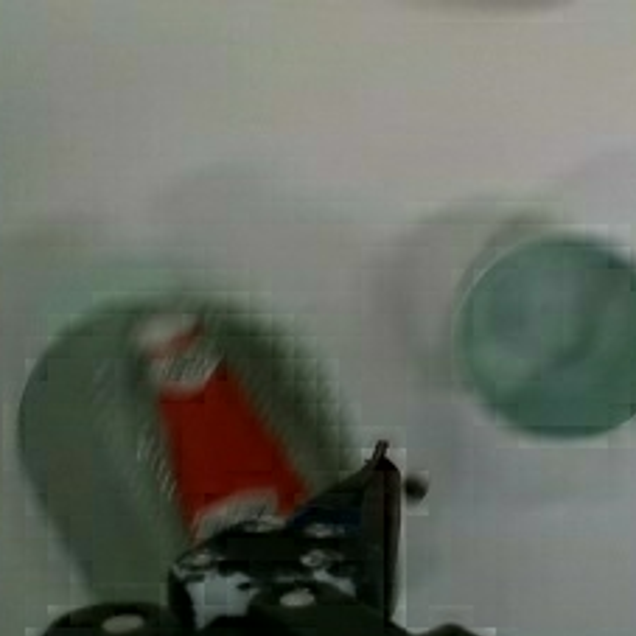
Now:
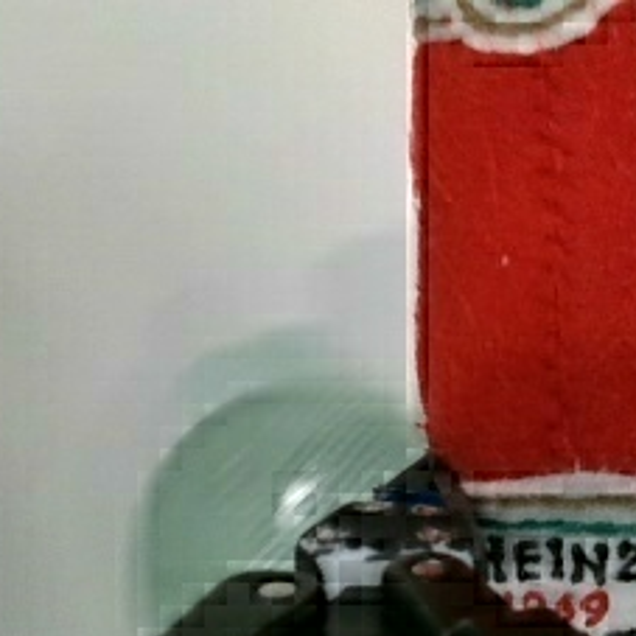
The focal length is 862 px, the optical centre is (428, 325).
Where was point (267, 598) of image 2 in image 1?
on the gripper
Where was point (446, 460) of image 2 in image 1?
on the gripper
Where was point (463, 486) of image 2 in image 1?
on the gripper
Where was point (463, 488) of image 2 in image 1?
on the gripper
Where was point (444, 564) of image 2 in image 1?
on the gripper
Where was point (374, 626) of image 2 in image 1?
on the gripper
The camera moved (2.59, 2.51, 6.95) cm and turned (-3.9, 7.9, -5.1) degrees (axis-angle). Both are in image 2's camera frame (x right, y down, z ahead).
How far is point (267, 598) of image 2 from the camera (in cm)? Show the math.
Same point in image 1: it moves with the camera, so can't triangulate
Depth ~ 10.2 cm
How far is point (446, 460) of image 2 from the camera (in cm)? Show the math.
Same point in image 1: it moves with the camera, so can't triangulate
Depth ~ 14.7 cm
